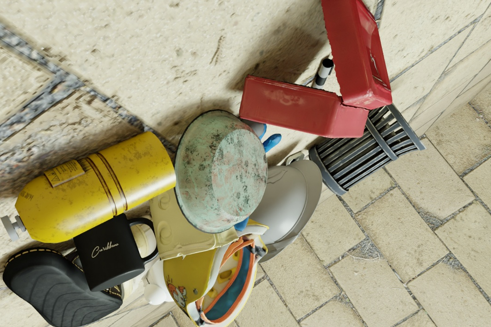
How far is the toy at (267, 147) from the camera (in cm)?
70.4
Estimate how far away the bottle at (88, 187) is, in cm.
43.7
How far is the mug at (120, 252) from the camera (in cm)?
60.9
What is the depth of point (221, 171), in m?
0.51
